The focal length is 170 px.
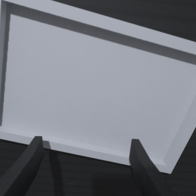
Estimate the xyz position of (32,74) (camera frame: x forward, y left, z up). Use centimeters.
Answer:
(13.9, 5.4, 1.9)

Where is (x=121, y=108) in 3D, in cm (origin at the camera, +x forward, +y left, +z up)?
(15.2, -2.0, -0.9)

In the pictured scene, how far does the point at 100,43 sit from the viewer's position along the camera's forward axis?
0.436ft

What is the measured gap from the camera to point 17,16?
124 millimetres

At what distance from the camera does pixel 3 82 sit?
141 mm

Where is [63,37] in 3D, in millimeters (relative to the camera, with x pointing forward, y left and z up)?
(131, 26, 45)

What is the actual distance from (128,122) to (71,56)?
7.6cm

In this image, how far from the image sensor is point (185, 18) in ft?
0.434

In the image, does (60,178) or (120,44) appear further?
(60,178)

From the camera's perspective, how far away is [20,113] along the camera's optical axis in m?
0.150

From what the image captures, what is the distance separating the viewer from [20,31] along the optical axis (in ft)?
0.419

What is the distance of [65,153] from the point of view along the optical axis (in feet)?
0.557

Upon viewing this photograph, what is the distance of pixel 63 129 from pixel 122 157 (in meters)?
0.060

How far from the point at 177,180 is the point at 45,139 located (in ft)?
0.482

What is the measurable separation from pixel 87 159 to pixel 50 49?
4.36 inches

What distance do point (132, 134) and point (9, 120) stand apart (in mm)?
113

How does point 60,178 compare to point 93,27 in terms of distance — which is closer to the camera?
point 93,27

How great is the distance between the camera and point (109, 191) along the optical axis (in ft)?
0.618

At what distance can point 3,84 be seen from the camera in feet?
0.462
